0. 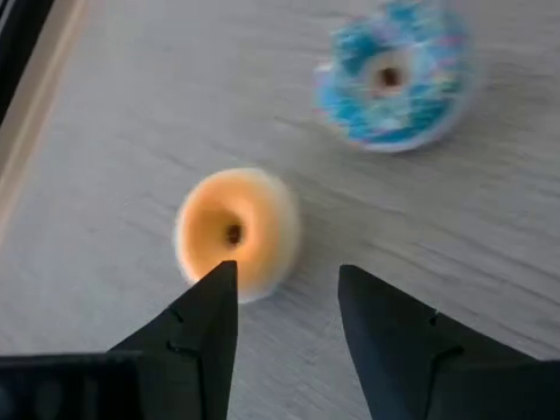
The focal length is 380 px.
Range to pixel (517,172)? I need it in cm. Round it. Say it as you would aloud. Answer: twelve centimetres
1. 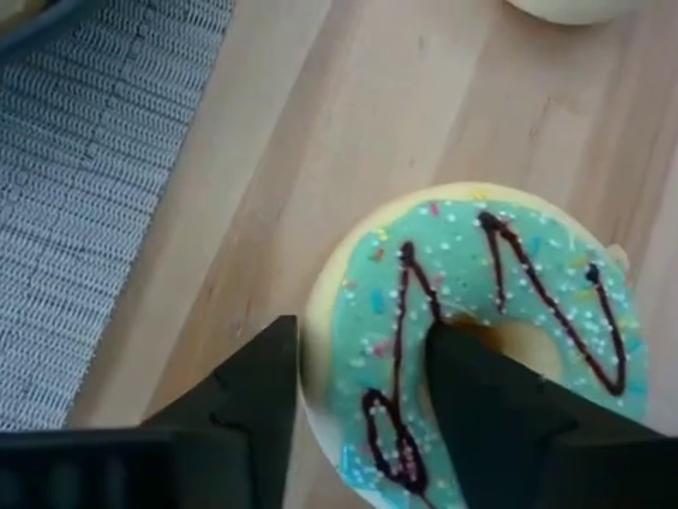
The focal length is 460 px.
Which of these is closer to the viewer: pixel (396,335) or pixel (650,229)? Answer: pixel (396,335)
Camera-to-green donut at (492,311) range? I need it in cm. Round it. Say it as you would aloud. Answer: ten centimetres
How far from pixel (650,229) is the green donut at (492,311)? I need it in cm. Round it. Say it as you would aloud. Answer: nine centimetres
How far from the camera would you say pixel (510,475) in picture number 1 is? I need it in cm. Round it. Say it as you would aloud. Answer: seven centimetres
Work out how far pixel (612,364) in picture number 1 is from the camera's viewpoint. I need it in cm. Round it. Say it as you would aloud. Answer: ten centimetres
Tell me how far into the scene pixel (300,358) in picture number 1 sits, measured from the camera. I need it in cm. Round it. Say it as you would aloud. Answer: ten centimetres
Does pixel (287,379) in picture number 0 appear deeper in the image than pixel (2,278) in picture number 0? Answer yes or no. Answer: no
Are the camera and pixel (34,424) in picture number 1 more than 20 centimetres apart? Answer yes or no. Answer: no
